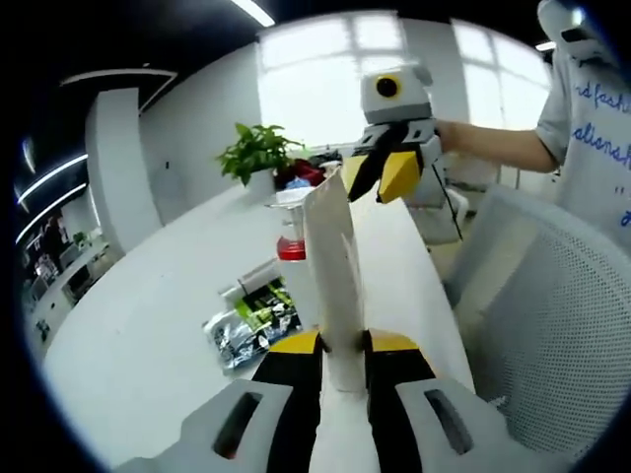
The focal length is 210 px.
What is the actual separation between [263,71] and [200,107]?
92.3cm

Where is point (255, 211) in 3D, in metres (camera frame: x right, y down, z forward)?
(-0.301, -0.120, 0.740)

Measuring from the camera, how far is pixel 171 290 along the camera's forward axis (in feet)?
1.104

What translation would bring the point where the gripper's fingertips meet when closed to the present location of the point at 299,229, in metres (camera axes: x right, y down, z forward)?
(-0.025, -0.061, 0.031)

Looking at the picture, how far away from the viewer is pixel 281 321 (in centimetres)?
25.0

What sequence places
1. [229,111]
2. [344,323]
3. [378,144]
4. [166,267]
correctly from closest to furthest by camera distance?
[344,323] → [378,144] → [166,267] → [229,111]

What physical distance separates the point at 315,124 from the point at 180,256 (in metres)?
2.001

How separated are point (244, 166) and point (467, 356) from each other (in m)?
0.942

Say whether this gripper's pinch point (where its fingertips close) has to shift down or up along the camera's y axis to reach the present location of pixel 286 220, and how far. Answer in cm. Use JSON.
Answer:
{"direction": "up", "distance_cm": 6.8}

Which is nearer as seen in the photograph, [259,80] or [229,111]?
[259,80]

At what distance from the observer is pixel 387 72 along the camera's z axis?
0.153 metres

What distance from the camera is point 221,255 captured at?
0.449 meters

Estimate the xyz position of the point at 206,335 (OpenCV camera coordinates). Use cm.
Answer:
(-18.4, 13.1, 23.4)

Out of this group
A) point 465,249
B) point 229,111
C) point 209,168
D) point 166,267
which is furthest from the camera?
point 209,168

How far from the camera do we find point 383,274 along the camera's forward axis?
31.9 cm

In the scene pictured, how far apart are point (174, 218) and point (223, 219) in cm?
266.4

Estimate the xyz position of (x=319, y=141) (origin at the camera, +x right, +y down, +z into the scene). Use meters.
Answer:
(-0.172, -1.099, 2.062)

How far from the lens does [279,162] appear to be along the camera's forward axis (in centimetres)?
88.4

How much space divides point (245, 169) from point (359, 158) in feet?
2.548

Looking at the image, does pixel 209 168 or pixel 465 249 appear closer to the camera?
pixel 465 249

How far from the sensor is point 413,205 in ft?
4.748

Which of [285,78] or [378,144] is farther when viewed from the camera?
[285,78]

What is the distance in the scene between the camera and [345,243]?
0.275 ft

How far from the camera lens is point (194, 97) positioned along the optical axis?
1.707m

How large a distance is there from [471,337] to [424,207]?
137.9cm

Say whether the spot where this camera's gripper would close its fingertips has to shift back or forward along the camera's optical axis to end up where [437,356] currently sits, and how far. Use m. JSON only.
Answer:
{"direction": "forward", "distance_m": 0.054}

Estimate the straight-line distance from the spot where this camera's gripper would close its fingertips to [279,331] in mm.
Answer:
144
